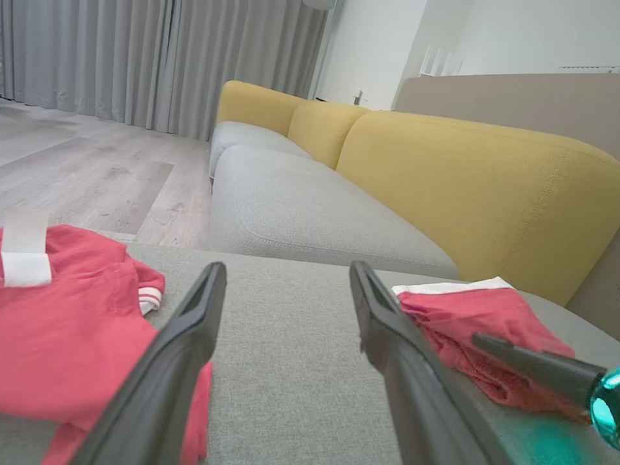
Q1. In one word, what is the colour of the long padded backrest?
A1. Yellow

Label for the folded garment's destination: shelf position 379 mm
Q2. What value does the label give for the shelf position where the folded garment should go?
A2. 379 mm

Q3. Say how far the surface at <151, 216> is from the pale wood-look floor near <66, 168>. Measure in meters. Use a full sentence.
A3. As the crow flies, the surface at <151, 216> to the pale wood-look floor near <66, 168> is 0.70 metres.

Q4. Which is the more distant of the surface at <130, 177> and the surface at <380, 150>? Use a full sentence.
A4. Of the surface at <130, 177> and the surface at <380, 150>, the one with the larger depth is the surface at <130, 177>.

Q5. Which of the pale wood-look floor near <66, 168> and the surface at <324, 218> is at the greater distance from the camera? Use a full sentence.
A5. In terms of distance to the camera, between the pale wood-look floor near <66, 168> and the surface at <324, 218> the larger belongs to the pale wood-look floor near <66, 168>.

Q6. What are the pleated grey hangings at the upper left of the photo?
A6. Curtains

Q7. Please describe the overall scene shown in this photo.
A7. The photo shows a room with a long grey sofa that has a yellow backrest, with a pale wood-look floor and grey curtains beyond it. Two pieces of reddish-pink fabric with white parts lie on the grey surface in the foreground, one on the left and one on the right. Two dark gripper fingers extend into the view from the bottom.

